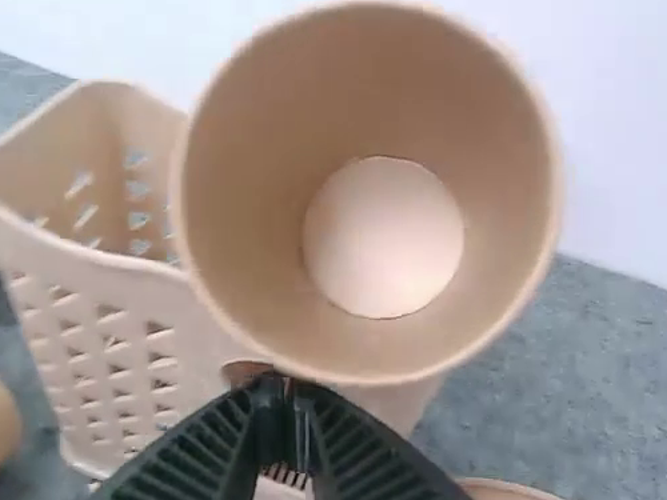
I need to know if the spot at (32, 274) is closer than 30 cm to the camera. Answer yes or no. yes
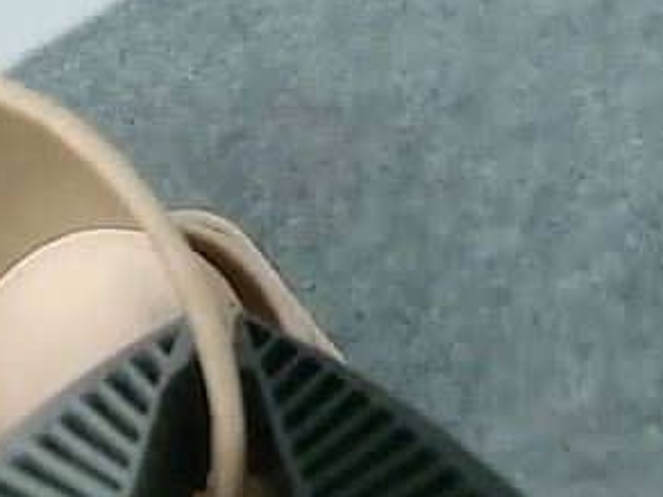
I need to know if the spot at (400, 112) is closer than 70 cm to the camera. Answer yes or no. yes
